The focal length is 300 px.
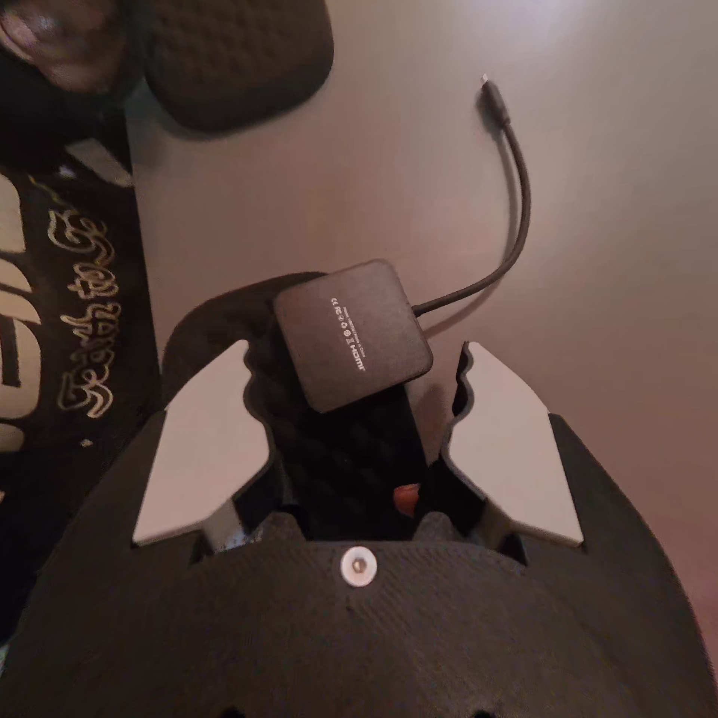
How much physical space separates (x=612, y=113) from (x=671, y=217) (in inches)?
2.82

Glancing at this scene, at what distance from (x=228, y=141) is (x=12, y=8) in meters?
0.096

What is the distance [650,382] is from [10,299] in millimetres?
367

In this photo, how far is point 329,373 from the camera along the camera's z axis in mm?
130

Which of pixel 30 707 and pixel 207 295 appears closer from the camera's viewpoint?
pixel 30 707

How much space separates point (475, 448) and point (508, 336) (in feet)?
0.357

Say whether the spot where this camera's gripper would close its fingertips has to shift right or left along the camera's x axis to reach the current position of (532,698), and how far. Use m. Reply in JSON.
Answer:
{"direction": "right", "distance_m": 0.022}

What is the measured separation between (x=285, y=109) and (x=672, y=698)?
0.279 metres

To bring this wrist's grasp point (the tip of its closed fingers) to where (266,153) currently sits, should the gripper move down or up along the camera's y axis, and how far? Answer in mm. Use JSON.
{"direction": "up", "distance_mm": 125}

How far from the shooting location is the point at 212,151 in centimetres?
19.9

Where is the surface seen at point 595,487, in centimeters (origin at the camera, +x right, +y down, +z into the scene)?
(5.3, 2.9, 6.7)

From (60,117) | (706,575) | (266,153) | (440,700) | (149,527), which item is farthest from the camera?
(60,117)

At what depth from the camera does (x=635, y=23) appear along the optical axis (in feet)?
0.605

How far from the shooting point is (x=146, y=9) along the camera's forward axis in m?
0.182

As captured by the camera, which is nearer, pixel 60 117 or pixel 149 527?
pixel 149 527

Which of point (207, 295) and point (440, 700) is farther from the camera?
point (207, 295)

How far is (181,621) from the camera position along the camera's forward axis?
0.143ft

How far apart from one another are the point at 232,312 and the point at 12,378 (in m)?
0.142

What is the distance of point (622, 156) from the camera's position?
0.174 m

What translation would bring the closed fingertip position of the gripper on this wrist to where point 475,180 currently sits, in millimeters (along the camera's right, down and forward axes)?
(70, -98, 35)

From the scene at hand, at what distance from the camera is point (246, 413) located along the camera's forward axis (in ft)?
0.280

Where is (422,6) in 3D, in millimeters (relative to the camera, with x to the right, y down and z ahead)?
(42, -235, 201)

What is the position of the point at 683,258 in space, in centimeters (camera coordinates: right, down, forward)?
(17.5, -5.4, 16.2)

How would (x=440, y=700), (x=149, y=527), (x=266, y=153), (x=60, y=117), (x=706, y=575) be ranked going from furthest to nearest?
(x=60, y=117)
(x=266, y=153)
(x=706, y=575)
(x=149, y=527)
(x=440, y=700)

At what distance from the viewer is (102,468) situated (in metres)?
0.218

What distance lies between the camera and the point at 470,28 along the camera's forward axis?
0.195 metres

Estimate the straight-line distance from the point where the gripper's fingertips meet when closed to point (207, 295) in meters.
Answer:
0.105
